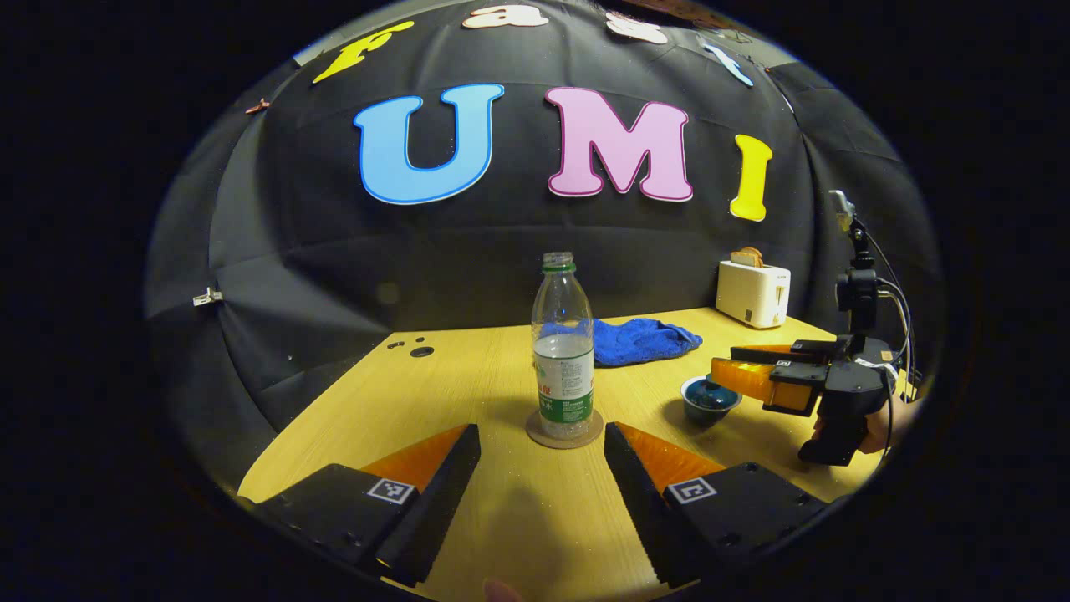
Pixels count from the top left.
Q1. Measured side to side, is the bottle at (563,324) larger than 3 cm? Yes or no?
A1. Yes.

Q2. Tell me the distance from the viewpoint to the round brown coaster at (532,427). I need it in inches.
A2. I'd say 11.4 in.

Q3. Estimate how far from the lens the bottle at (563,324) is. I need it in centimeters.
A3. It's about 22.8 cm away.

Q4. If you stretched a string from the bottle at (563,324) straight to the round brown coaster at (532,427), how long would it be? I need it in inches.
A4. Estimated: 6.3 in.

